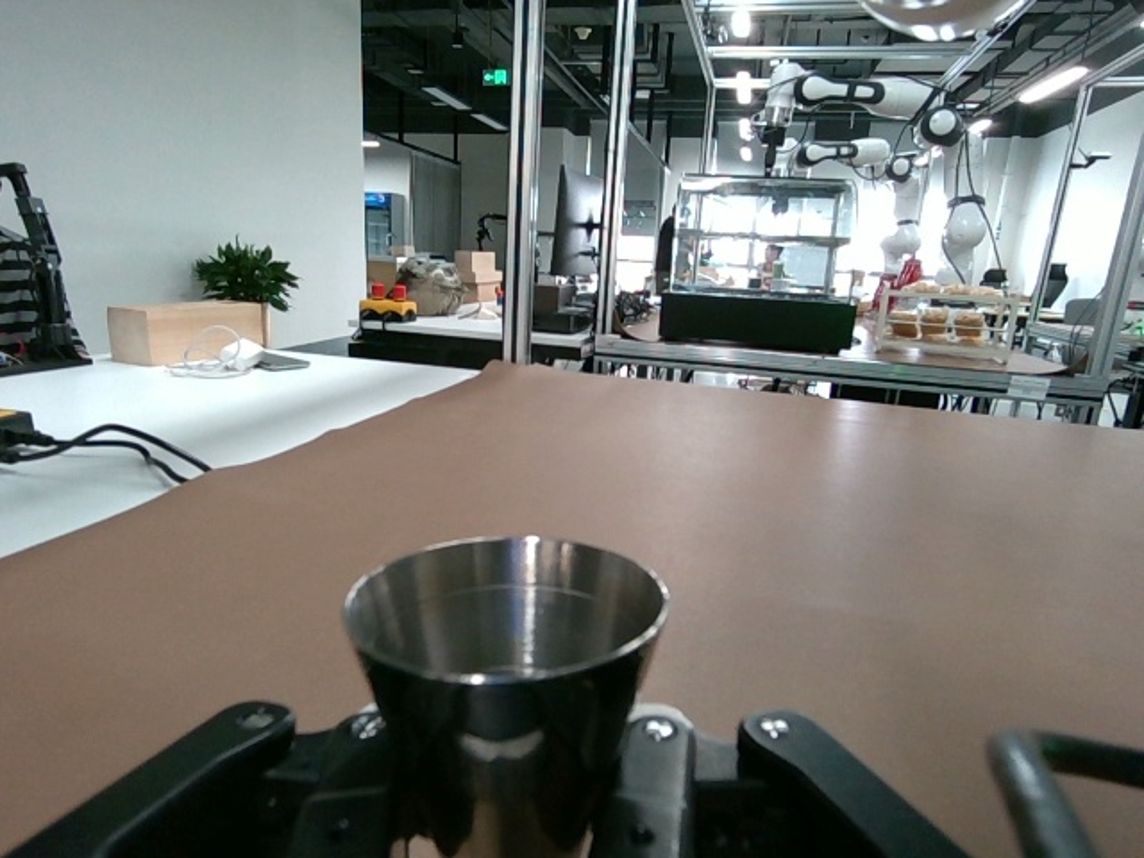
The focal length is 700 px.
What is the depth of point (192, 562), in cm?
44.8
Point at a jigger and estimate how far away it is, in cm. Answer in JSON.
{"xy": [506, 689], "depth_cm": 11.9}
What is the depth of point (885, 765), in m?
0.30
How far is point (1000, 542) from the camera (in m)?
0.55
